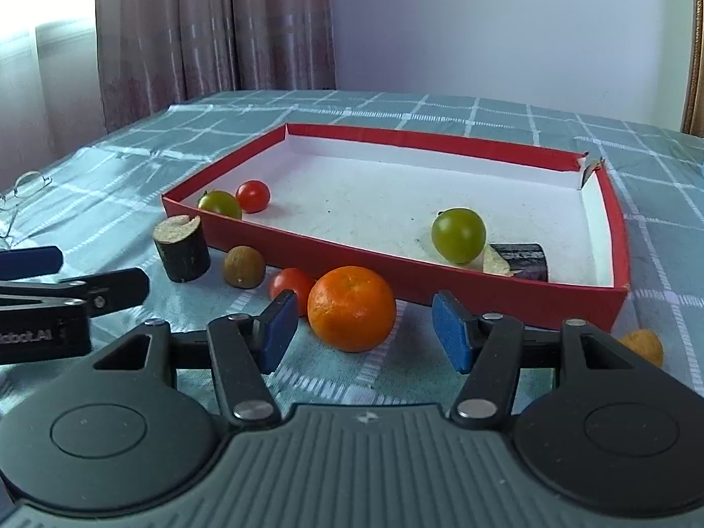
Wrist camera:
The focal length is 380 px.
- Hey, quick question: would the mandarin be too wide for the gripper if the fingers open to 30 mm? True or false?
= true
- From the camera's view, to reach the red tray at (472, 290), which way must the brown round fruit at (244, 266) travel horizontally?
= right
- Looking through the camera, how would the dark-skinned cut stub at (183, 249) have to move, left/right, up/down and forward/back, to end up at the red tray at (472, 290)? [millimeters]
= right by 168 / down by 16 / back by 34
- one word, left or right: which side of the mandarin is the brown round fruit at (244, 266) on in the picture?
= left
